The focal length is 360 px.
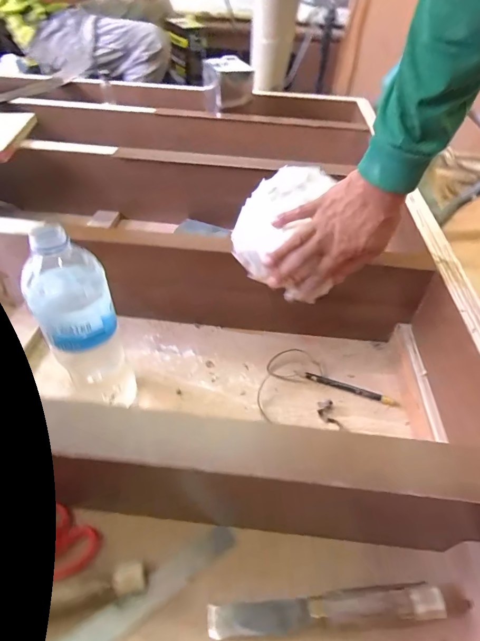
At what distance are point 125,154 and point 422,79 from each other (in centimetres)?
55.6

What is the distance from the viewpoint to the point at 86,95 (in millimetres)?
1072

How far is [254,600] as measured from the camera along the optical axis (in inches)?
13.39

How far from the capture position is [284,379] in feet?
1.73

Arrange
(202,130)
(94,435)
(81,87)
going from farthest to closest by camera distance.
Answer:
(81,87), (202,130), (94,435)

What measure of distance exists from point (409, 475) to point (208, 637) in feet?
0.76

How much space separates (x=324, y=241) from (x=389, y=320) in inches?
7.84

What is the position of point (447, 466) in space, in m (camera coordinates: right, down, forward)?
(0.166, 0.117, 0.285)

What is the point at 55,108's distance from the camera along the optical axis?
91.3 centimetres

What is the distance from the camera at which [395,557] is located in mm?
370

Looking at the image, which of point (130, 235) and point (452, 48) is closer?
point (452, 48)

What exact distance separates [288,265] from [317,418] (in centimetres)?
21.0

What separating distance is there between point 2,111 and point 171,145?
38.4cm

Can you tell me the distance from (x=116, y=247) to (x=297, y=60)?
131.5 centimetres

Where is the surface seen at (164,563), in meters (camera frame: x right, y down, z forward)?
(-0.076, 0.246, 0.361)

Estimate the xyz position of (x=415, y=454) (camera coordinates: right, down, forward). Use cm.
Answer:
(14.4, 11.0, 29.2)

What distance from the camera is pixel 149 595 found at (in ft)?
1.11

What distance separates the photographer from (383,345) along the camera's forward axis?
581 mm

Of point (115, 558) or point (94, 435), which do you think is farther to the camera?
point (115, 558)

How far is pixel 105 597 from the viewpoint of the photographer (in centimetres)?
32.8

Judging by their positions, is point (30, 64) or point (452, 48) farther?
point (30, 64)

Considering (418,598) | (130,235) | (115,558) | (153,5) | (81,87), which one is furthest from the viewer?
(153,5)

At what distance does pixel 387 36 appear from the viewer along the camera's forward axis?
187.2 centimetres
